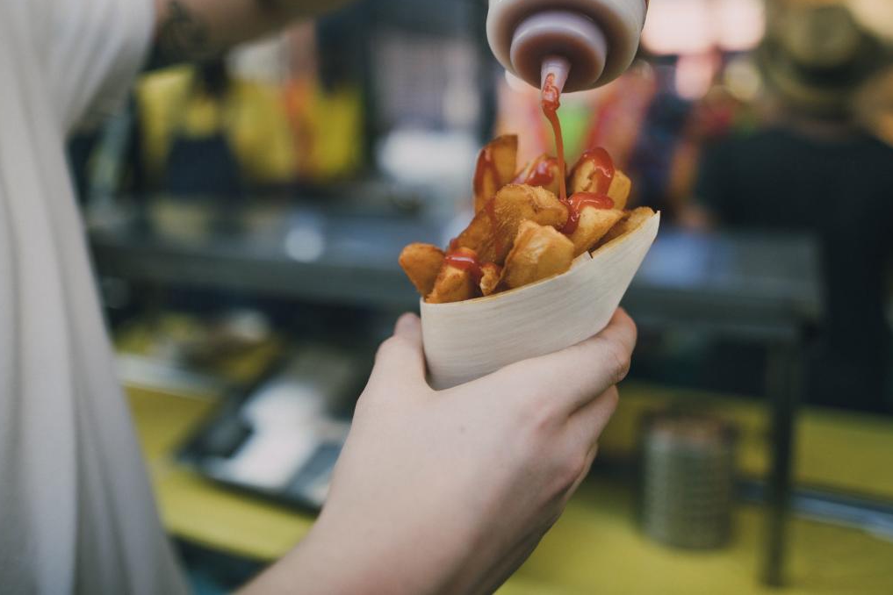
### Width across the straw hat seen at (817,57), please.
0.29 m

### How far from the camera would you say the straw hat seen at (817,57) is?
1.86 m

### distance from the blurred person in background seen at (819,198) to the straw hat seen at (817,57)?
0.35 m

